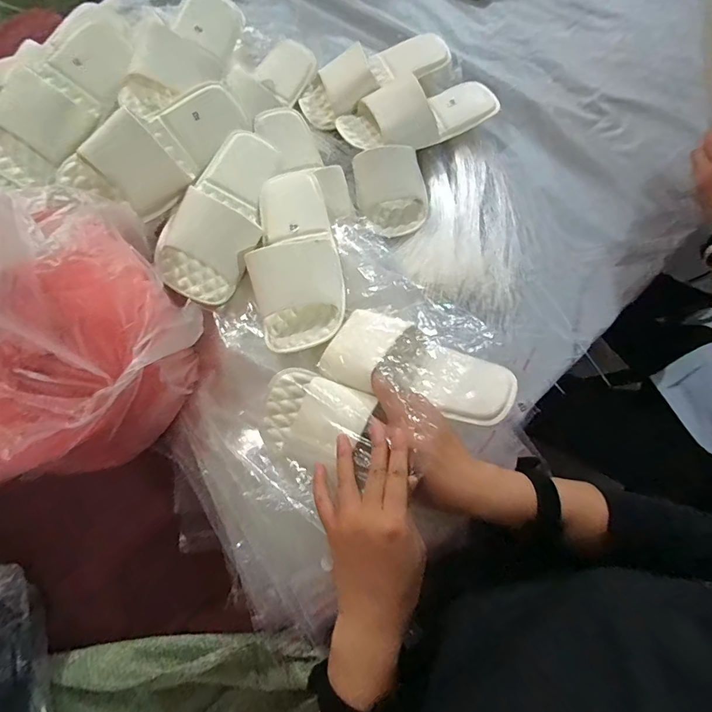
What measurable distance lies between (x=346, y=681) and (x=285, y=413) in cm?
23.5

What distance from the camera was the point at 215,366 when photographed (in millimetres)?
504

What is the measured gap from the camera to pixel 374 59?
0.618m

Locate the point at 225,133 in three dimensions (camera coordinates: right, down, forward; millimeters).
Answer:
(-167, -284, 538)

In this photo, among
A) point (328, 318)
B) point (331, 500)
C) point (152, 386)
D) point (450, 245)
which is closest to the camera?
point (331, 500)

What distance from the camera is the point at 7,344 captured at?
387 millimetres

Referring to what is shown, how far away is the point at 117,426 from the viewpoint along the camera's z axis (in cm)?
40.0

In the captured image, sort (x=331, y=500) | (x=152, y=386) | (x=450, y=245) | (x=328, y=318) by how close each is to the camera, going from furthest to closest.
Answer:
(x=450, y=245), (x=328, y=318), (x=152, y=386), (x=331, y=500)

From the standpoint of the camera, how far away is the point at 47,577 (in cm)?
45.0

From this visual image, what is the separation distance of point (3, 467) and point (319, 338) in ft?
1.005

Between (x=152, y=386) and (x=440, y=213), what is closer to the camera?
(x=152, y=386)

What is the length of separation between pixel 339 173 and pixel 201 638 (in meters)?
0.560

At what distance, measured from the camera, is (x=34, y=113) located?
1.546ft

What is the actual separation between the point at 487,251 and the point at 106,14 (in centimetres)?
58.9

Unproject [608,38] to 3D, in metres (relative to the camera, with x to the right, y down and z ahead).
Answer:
(0.412, -0.518, 0.688)

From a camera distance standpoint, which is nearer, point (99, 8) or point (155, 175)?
point (155, 175)

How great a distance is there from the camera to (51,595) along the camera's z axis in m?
0.443

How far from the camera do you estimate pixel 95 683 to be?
1.283 ft

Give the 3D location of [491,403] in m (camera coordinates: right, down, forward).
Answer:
(0.132, 0.046, 0.410)

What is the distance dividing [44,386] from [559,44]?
83.6 cm

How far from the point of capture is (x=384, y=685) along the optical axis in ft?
0.978

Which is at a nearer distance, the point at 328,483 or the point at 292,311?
the point at 328,483

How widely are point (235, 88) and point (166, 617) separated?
0.649 metres
